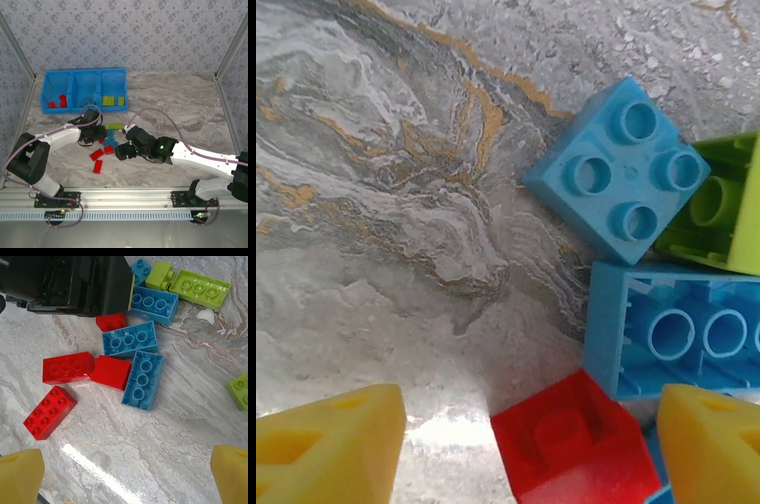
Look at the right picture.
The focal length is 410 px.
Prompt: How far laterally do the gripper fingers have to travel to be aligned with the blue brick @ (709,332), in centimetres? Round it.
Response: right: 5 cm

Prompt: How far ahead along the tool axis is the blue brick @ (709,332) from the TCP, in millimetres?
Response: 21 mm

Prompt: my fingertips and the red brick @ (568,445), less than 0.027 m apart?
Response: yep

